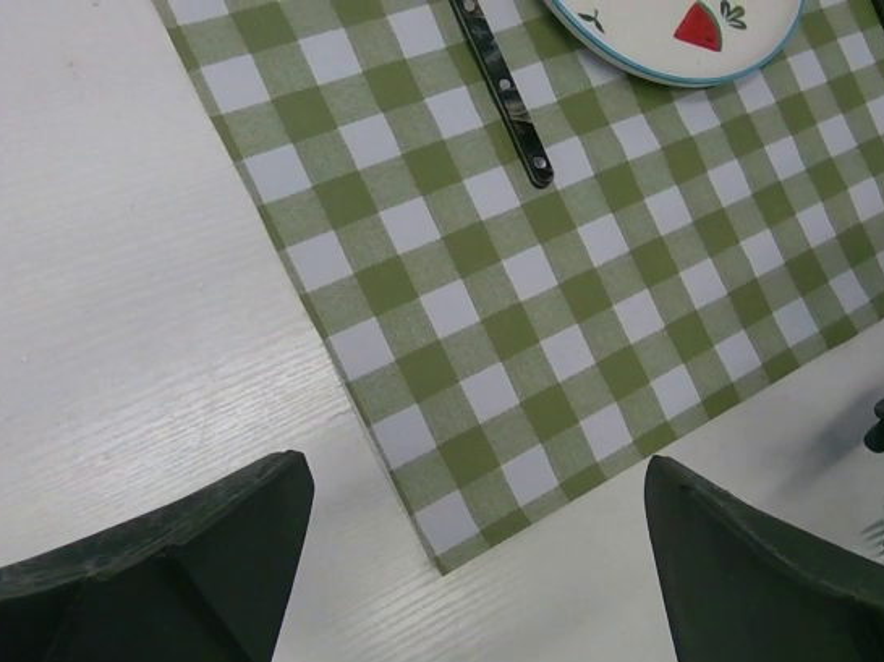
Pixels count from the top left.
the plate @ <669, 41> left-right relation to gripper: Right
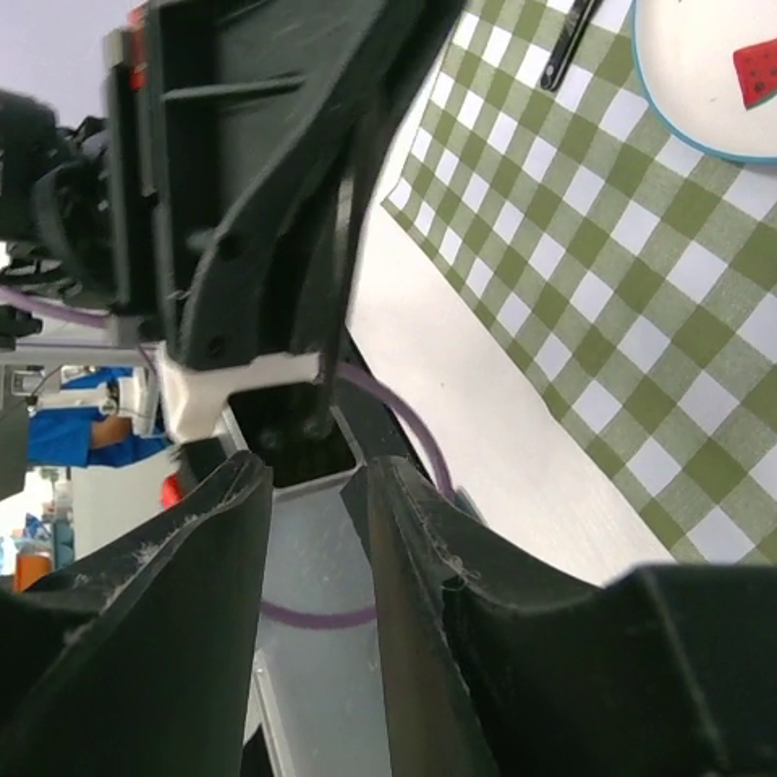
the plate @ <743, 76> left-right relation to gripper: Right
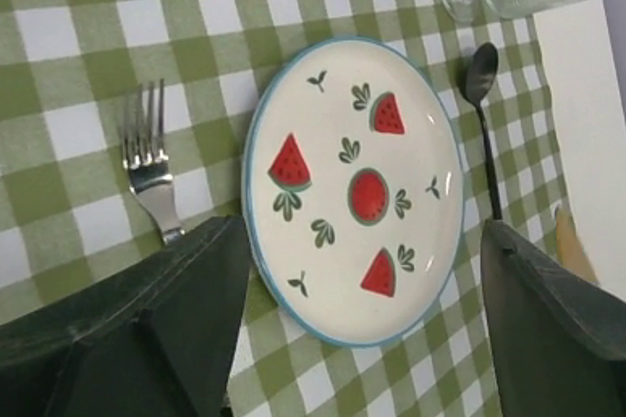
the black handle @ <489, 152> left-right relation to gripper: Right
